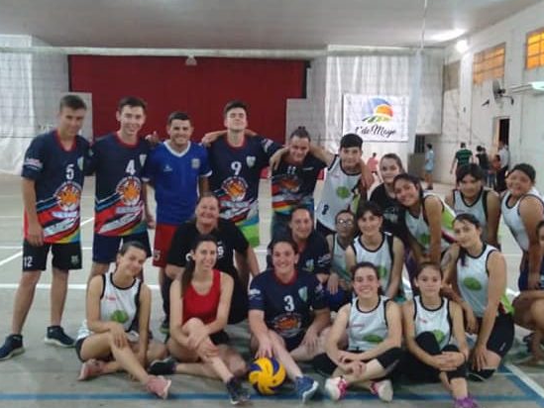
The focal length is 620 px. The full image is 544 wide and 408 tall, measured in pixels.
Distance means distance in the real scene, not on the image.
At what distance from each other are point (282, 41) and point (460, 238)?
58.6ft

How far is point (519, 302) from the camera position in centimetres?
383

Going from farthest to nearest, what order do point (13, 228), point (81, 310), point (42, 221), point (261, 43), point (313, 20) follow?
point (261, 43) > point (313, 20) > point (13, 228) > point (81, 310) > point (42, 221)

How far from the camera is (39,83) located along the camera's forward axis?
2066cm

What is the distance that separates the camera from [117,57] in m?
22.6

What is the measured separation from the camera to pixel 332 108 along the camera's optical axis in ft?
68.1

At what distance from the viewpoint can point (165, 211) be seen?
432 centimetres

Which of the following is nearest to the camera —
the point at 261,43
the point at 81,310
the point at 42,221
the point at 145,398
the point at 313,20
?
the point at 145,398

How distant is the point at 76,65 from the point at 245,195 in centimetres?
1993

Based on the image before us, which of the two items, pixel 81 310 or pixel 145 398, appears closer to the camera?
pixel 145 398

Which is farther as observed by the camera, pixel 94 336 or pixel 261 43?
pixel 261 43

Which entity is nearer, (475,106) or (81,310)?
(81,310)

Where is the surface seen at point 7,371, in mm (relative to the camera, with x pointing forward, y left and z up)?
(3625, 1546, -983)

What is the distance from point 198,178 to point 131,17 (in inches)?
581

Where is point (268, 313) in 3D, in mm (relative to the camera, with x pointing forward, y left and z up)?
(3716, 23, -661)

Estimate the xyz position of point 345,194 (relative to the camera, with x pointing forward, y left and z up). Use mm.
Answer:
(4547, -543, 69)

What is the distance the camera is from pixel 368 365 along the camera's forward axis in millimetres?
3286

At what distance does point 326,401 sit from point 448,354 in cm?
70

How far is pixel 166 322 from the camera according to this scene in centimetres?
441

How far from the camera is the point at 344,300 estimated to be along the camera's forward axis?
153 inches

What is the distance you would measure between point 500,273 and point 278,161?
1.71m

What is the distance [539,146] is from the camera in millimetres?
15474

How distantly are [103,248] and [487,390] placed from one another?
8.32 feet
